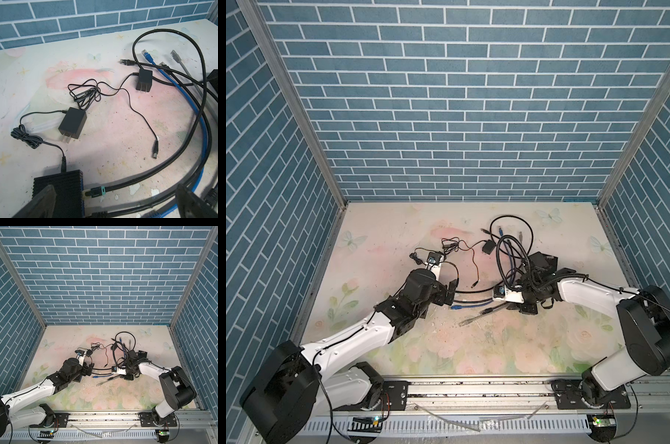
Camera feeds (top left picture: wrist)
fingertip-to-green-collared plug near column 95, row 192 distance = 10.6 cm
